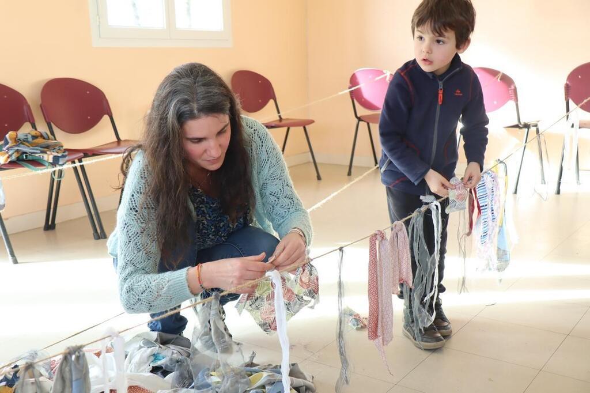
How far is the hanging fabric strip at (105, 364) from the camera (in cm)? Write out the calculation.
Endpoints: (105, 334), (105, 392)
Actual size ≈ 11.4 cm
Size in the image = 392 - 334 = 58 px
Focal length ≈ 620 px
Distance from the camera = focal length * actual size / size in the image = 620 * 11.4 / 58 = 121.9 cm
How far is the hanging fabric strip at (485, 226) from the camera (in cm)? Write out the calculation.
Endpoints: (488, 170), (485, 270)
Actual size ≈ 37.3 cm
Size in the image = sqrt((488 - 485)^2 + (270 - 170)^2) = 100 px
Distance from the camera = focal length * actual size / size in the image = 620 * 37.3 / 100 = 231.3 cm
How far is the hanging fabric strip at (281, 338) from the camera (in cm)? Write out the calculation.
Endpoints: (272, 270), (290, 392)
Actual size ≈ 28.5 cm
Size in the image = sqrt((290 - 272)^2 + (392 - 270)^2) = 123 px
Distance from the camera = focal length * actual size / size in the image = 620 * 28.5 / 123 = 143.7 cm
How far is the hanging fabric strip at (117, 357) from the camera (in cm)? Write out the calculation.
Endpoints: (116, 331), (123, 392)
Actual size ≈ 12.0 cm
Size in the image = sqrt((123 - 116)^2 + (392 - 331)^2) = 61 px
Distance from the camera = focal length * actual size / size in the image = 620 * 12.0 / 61 = 122.0 cm
